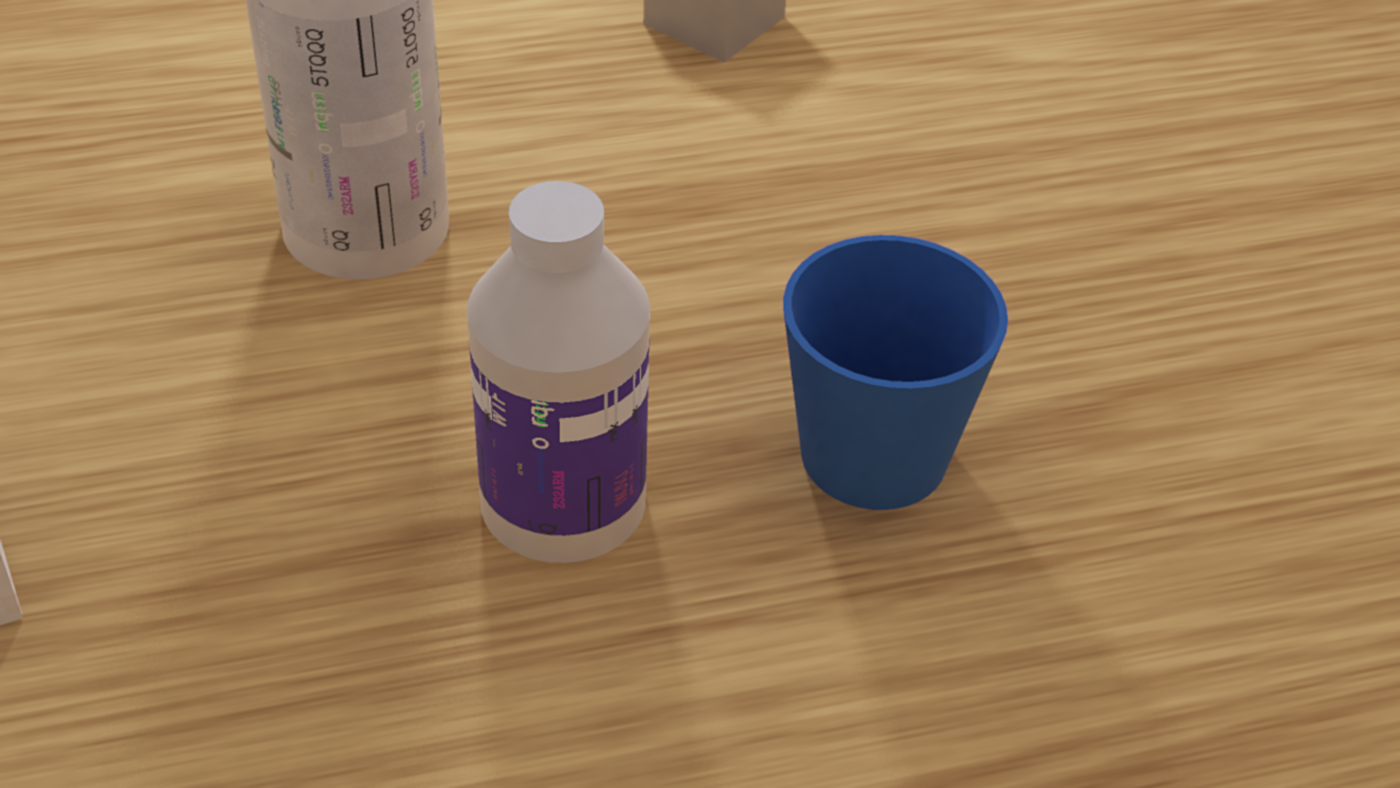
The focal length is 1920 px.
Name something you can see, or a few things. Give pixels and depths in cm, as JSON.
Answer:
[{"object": "bottle", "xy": [560, 382], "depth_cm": 62.2}]

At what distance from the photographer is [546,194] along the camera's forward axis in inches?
24.25

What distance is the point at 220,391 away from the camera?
741 mm

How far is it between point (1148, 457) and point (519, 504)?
24.3 cm

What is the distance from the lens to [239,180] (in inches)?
32.69

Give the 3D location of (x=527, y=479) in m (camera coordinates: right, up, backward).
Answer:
(-0.059, -0.029, -0.658)

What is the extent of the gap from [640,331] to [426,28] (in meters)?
0.176

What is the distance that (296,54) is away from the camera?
712 millimetres

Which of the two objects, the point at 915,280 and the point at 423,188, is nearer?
the point at 915,280

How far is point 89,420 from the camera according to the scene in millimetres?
728

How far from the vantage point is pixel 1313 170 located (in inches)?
33.92

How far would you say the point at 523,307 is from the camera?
2.022 feet

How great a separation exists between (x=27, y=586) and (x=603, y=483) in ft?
0.672

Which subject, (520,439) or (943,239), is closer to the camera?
(520,439)

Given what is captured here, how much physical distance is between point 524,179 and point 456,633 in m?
0.248

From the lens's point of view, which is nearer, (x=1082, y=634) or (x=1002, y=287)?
(x=1082, y=634)

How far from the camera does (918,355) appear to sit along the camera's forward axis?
0.726m

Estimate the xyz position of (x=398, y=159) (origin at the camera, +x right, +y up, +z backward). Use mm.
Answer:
(-118, 92, -753)
